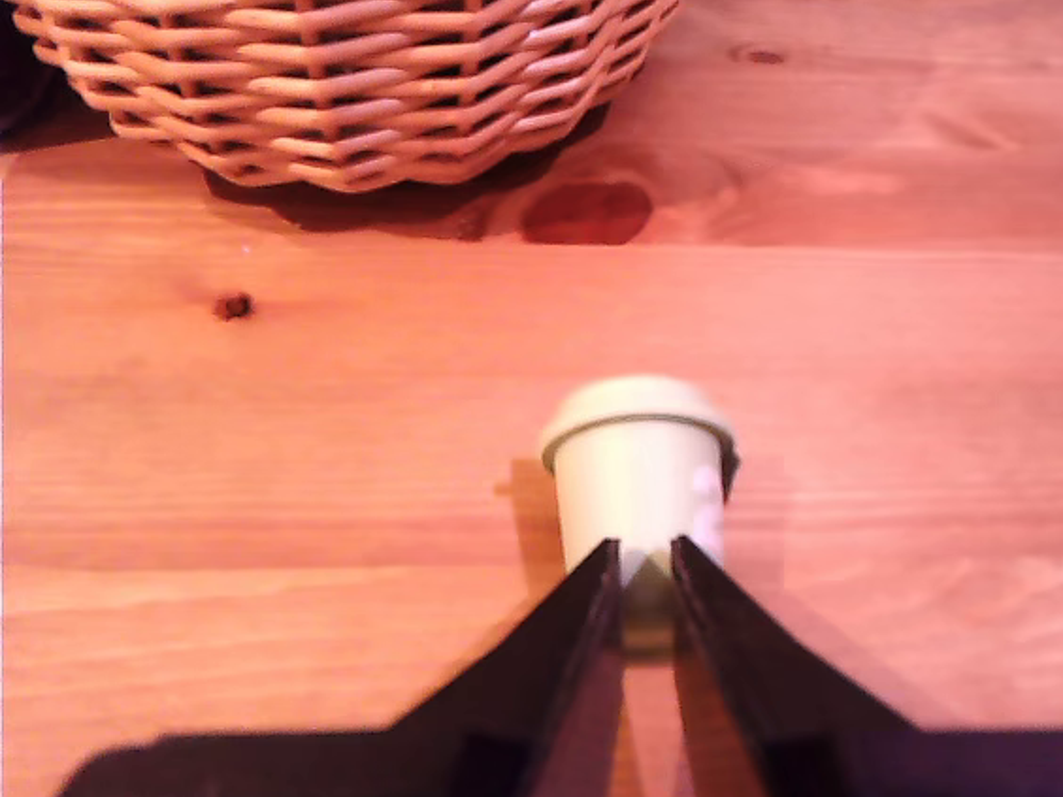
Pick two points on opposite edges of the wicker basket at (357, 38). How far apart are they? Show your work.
Actual size ≈ 15.0 cm
Edge pixels: (36, 55), (645, 55)
Size in pixels = 645 − 36 = 609 px
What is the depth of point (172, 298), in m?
0.204
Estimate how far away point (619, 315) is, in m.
0.208
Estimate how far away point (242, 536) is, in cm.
16.5
